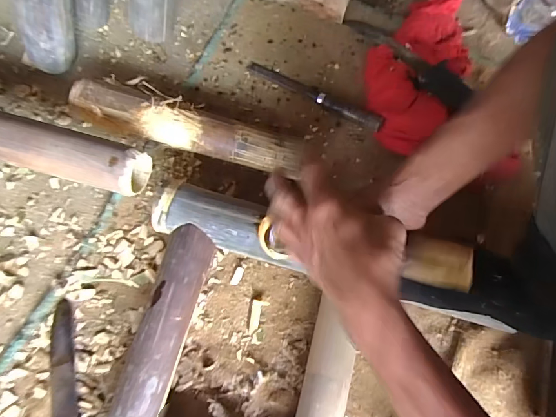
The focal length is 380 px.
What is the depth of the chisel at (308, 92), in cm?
61.4
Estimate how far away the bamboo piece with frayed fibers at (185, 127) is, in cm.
56.5
